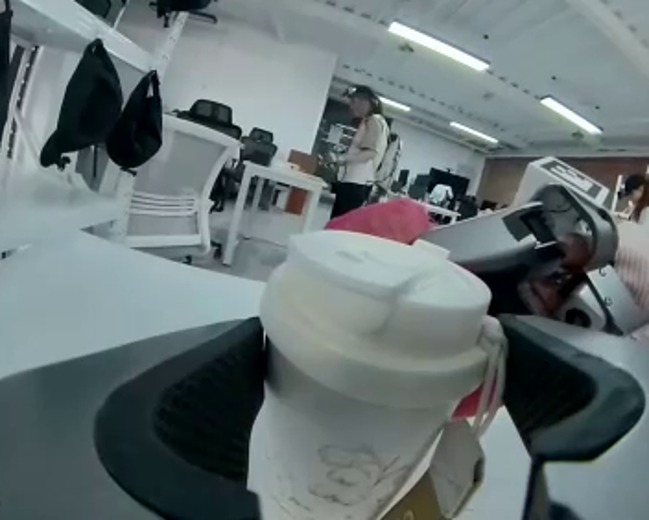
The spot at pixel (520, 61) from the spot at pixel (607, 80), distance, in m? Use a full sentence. The distance from the spot at pixel (520, 61) to the spot at pixel (607, 80) is 1.137 meters.
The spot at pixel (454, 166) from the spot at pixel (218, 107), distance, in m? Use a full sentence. The distance from the spot at pixel (454, 166) to the spot at pixel (218, 107) is 4.304 meters.
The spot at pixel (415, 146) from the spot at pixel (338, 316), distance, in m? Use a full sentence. The distance from the spot at pixel (415, 146) to the spot at pixel (338, 316) is 5.111 meters.
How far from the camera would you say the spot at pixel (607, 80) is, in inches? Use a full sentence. The distance between the lens and the spot at pixel (607, 80) is 69.1 inches.
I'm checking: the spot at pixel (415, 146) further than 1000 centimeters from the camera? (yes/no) No.
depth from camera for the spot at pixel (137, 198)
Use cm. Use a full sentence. Looking through the camera, the spot at pixel (137, 198) is about 93.3 centimeters away.
